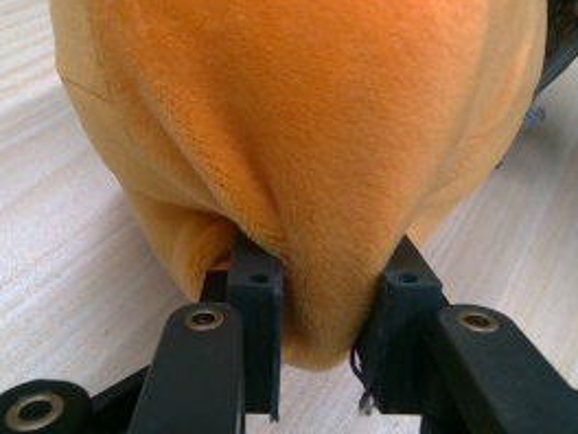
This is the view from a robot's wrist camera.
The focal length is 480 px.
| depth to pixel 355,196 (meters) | 0.074 |
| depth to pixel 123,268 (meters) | 0.141 |
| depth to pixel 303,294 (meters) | 0.085 |
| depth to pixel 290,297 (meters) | 0.087 |
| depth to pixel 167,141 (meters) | 0.079 |
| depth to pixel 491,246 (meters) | 0.193 |
